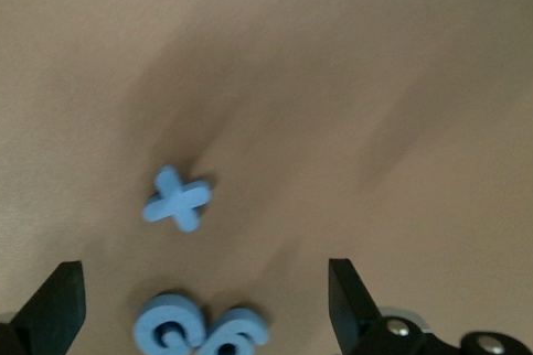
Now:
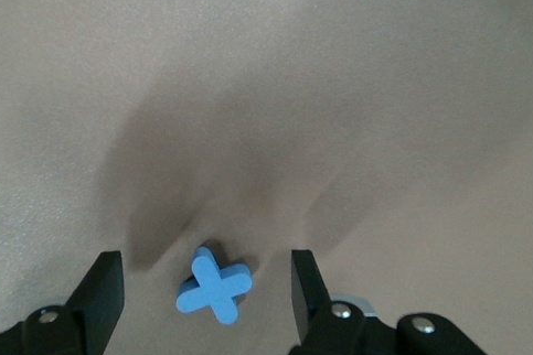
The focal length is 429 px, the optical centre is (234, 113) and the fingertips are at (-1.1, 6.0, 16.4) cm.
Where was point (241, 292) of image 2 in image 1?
[200, 204]
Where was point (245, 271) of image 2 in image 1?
[204, 186]
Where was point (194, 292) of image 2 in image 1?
[159, 204]
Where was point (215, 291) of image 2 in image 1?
[177, 203]
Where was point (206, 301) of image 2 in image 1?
[169, 211]
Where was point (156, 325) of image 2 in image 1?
[127, 234]
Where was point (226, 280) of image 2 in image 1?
[187, 193]
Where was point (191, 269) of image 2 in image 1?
[156, 183]
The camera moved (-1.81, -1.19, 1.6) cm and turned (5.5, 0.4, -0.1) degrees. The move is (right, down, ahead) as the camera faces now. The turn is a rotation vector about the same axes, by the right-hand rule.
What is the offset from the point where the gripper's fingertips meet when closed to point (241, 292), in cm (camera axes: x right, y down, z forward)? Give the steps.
Same point in image 1: (200, 204)
Lens distortion: small
Corrected for the turn = (200, 204) rotated by (-5.5, -0.4, 0.1) degrees = (196, 248)
Disparity in x = 196 - 241 = -45 px
Pixels from centre = 196 - 234 = -38 px
Depth = (focal length · move right - pixels from centre · move ahead) / disparity = (429 · (-1.81) - (-38) · 1.6) / (-45) = (-776.49 - (-60.8)) / (-45) = -715.69 / (-45) = 15.9 cm
Right of the camera = (x - centre x) · depth / focal length = (241 - 234) · 15.9 / 429 = 0.3 cm
Down from the camera = (y - centre y) · depth / focal length = (292 - 113) · 15.9 / 429 = 6.6 cm
From the fingertips = (right, down, depth) - fingertips = (0.3, 6.6, 15.9) - (-1.1, 6.0, 16.4) = (1.4, 0.6, -0.5) cm
Between the fingers? yes
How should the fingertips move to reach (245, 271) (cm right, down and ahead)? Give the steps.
Same point in image 1: (204, 186)
Lens distortion: small
Corrected for the turn = (204, 186) rotated by (-5.5, -0.4, 0.1) degrees = (200, 229)
Disparity in x = 200 - 245 = -45 px
Pixels from centre = 200 - 234 = -34 px
Depth = (focal length · move right - pixels from centre · move ahead) / disparity = (429 · (-1.81) - (-34) · 1.6) / (-45) = (-776.49 - (-54.4)) / (-45) = -722.09 / (-45) = 16.0 cm
Right of the camera = (x - centre x) · depth / focal length = (245 - 234) · 16.0 / 429 = 0.4 cm
Down from the camera = (y - centre y) · depth / focal length = (271 - 113) · 16.0 / 429 = 5.9 cm
From the fingertips = (right, down, depth) - fingertips = (0.4, 5.9, 16.0) - (-1.1, 6.0, 16.4) = (1.5, -0.1, -0.4) cm
Between the fingers? yes
